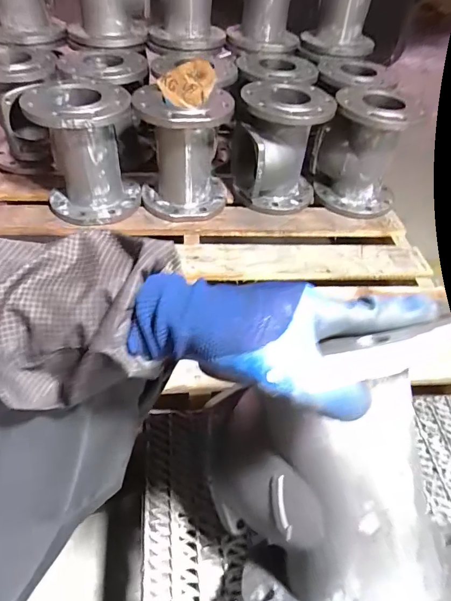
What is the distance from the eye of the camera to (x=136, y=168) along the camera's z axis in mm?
1097

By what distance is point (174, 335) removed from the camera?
0.761ft

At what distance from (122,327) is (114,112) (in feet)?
2.25

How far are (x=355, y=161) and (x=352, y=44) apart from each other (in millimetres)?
387

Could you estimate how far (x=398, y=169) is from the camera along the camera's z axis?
3.200 ft

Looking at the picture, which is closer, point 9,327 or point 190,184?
point 9,327

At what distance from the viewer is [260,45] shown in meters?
1.04

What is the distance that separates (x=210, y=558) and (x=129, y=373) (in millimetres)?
303

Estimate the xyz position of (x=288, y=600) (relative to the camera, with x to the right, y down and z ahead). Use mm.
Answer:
(53, 255, 334)

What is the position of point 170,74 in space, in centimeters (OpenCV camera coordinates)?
(-11.3, -46.2, 80.4)

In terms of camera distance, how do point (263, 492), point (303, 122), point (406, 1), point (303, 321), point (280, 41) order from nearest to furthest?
1. point (303, 321)
2. point (263, 492)
3. point (303, 122)
4. point (280, 41)
5. point (406, 1)

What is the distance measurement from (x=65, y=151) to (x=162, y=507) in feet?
2.33

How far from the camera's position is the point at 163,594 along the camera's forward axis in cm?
40.4

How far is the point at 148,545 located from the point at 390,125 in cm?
85.2

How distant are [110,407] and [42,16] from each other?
3.926 ft

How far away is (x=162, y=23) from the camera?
1165mm

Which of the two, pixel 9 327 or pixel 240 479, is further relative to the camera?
pixel 240 479

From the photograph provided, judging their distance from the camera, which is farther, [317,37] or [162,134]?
[317,37]

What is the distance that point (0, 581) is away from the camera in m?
0.29

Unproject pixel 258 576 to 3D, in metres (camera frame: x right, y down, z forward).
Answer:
(0.031, 0.256, 0.366)

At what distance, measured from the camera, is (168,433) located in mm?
514

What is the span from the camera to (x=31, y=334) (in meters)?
0.24

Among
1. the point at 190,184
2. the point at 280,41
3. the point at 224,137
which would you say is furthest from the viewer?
the point at 224,137
